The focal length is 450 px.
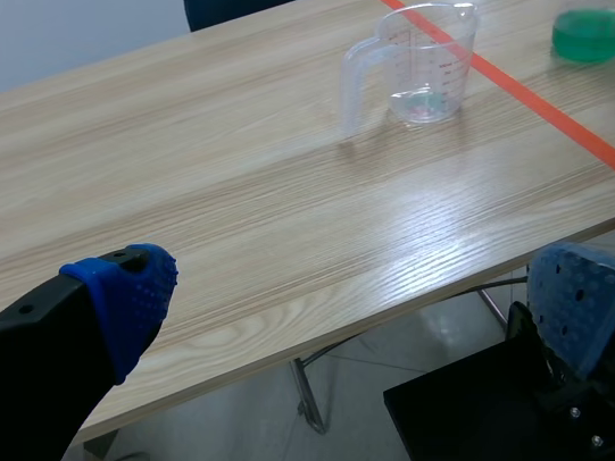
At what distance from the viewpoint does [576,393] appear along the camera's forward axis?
44.7 cm

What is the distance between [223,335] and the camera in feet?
1.042

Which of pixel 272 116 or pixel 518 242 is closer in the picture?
pixel 518 242

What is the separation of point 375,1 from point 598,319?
68.7cm

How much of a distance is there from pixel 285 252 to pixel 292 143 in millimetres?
146

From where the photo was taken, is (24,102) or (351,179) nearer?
(351,179)

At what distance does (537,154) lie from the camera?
0.389 metres

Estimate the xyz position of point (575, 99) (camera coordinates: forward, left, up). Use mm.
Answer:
(433, -263, 129)

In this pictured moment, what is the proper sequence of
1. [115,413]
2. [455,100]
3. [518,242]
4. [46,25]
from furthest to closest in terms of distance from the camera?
[46,25], [455,100], [518,242], [115,413]

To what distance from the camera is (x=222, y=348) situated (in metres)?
0.310

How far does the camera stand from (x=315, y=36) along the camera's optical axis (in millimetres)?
624

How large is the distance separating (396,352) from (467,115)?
2.438ft

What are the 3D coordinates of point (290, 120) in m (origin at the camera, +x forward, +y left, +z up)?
(0.491, 0.018, 0.119)

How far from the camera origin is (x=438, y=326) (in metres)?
1.089

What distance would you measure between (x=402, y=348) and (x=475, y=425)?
2.039ft

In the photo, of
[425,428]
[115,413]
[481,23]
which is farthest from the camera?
[481,23]

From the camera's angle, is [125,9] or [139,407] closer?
[139,407]

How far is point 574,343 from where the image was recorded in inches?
3.84

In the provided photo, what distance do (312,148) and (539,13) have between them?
1.208 feet

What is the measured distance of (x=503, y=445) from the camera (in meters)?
0.432

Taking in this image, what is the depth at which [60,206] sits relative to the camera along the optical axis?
1.496ft

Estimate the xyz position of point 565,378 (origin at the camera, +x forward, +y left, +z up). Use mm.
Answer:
(460, -274, -158)

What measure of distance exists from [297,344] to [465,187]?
0.642 feet
